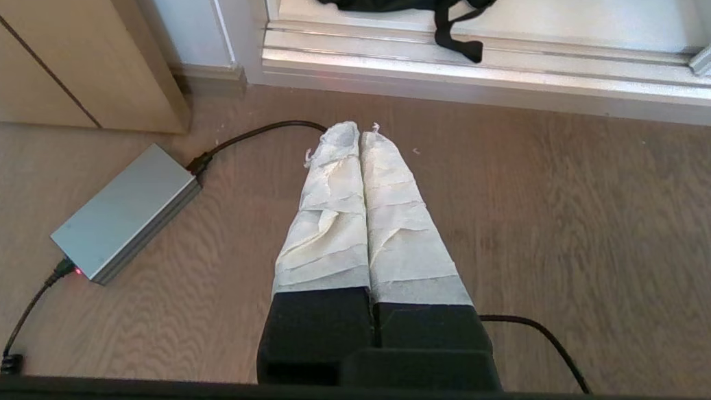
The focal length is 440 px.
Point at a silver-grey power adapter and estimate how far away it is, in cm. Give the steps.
Location: (106, 232)
Opposite edges: (74, 263), (176, 162)
Apparent size = √((176 - 74)² + (263 - 162)²) = 144 px
Real size ≈ 21.5 cm
Depth = focal length · real size / apparent size = 440 · 21.5 / 144 = 65.7 cm
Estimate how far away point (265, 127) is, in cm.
83.0
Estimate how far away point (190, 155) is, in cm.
80.8
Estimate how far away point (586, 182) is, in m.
0.778
